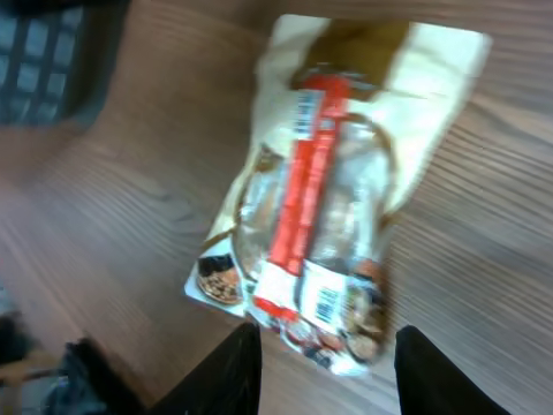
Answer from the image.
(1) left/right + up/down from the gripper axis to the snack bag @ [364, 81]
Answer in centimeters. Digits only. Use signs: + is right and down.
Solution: 1.9, -4.6
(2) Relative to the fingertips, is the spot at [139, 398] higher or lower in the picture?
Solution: lower
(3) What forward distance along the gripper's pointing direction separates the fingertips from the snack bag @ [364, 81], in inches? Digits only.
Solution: 6.6
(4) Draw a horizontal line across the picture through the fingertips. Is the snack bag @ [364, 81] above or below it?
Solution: above
